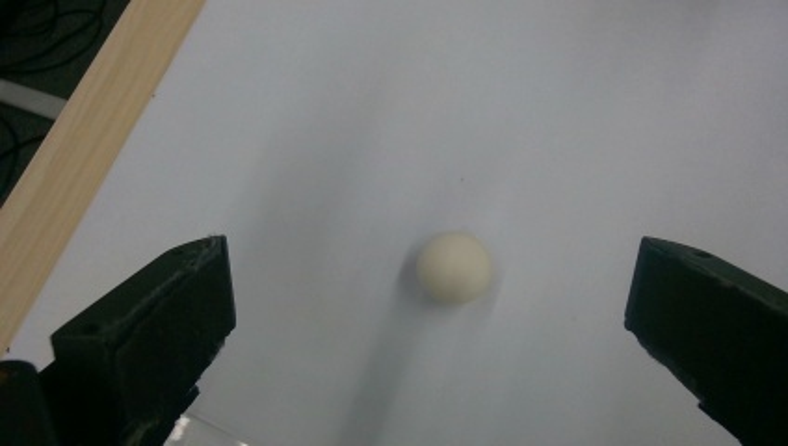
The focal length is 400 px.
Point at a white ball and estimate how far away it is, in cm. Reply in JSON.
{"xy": [456, 262], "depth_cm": 20.3}
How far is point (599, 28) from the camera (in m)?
0.269
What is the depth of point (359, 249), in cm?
24.9
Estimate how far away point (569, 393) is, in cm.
21.3
